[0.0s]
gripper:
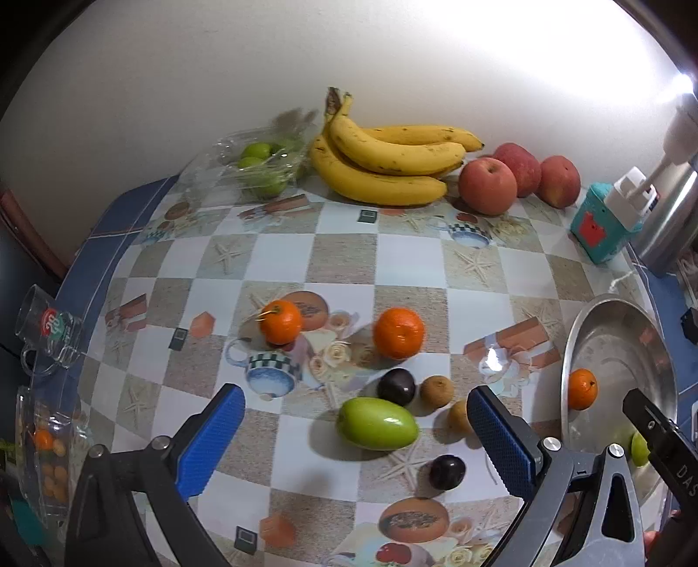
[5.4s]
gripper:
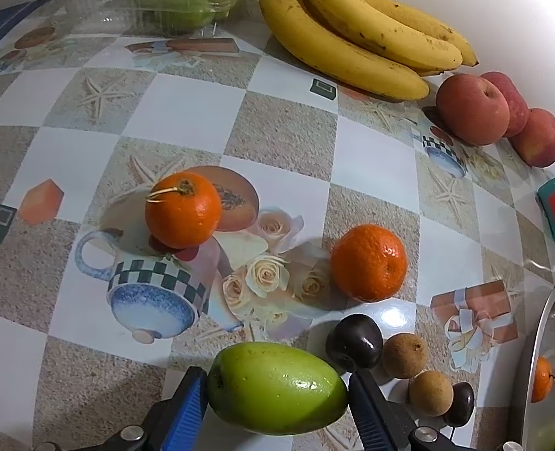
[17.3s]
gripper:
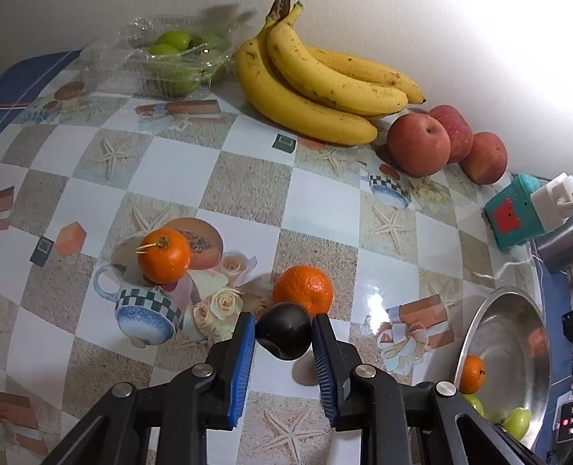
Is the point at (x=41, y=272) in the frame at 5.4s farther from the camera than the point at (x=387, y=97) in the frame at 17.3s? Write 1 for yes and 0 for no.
0
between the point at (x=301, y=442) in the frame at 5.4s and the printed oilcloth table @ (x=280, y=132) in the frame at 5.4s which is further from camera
the printed oilcloth table @ (x=280, y=132) in the frame at 5.4s
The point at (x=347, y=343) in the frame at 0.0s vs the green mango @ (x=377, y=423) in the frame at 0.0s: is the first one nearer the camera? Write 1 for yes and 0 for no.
0
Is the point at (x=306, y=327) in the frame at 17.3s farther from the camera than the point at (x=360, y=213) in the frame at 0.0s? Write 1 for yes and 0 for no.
0
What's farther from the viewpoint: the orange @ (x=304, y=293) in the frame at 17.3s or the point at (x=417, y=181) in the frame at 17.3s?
the point at (x=417, y=181) in the frame at 17.3s
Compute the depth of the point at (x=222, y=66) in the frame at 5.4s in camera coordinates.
about 8.6 in
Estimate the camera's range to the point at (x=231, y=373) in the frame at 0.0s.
about 8.5 in
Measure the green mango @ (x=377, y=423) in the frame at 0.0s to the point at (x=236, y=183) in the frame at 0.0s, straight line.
about 12.7 in
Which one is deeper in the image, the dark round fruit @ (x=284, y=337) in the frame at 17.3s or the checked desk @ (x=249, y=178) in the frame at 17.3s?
the checked desk
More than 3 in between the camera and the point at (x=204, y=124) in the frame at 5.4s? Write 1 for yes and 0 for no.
1
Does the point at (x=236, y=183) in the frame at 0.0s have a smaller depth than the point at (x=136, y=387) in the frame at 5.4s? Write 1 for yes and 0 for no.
0
